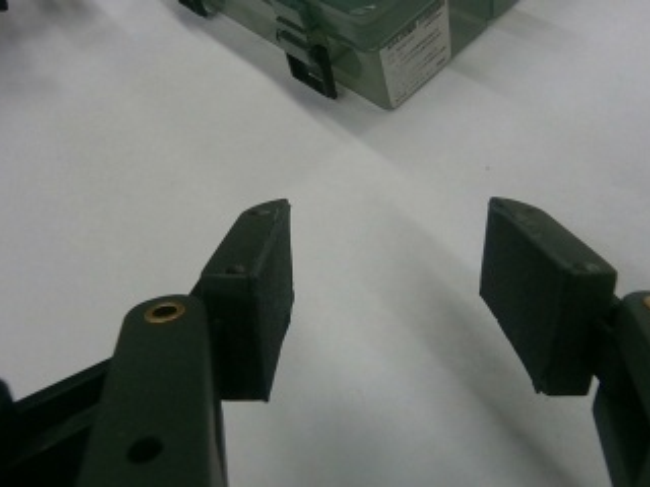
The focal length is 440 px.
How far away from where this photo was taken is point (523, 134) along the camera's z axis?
0.507 feet

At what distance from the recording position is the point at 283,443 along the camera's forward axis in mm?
129

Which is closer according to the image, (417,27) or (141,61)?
(417,27)

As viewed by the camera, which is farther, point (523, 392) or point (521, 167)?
point (521, 167)

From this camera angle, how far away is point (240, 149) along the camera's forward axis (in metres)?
0.20

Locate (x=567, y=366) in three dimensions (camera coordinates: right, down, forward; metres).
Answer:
(0.044, 0.022, 0.077)

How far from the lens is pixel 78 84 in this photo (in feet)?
0.86

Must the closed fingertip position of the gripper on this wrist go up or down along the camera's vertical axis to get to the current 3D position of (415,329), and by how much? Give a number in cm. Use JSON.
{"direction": "down", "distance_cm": 2.0}

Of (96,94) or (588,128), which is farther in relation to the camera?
(96,94)

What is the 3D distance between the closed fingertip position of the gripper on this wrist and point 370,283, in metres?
0.03

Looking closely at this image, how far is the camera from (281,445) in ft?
0.42

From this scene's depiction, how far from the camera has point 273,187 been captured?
178mm

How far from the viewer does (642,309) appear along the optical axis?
0.07m

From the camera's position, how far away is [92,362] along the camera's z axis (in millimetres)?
165

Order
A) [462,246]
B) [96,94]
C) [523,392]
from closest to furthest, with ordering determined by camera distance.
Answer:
[523,392]
[462,246]
[96,94]

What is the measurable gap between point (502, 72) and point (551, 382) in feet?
0.45

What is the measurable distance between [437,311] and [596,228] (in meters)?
0.06

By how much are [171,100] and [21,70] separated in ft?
0.45

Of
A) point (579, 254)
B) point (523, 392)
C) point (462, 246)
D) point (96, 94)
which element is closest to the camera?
point (579, 254)

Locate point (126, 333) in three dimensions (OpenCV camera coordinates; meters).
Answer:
(-0.030, 0.014, 0.068)

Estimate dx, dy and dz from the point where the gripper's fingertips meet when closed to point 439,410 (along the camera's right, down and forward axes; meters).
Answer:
(0.014, 0.040, 0.008)

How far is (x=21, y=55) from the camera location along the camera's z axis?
0.30 meters

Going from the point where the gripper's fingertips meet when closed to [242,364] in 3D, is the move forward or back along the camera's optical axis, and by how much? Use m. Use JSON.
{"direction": "back", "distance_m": 0.032}

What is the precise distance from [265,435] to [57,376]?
0.09 meters

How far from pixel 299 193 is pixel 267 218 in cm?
7.8

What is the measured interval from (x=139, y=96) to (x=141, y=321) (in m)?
0.20

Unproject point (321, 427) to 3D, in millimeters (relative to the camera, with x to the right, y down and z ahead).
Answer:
(-1, 53, 127)
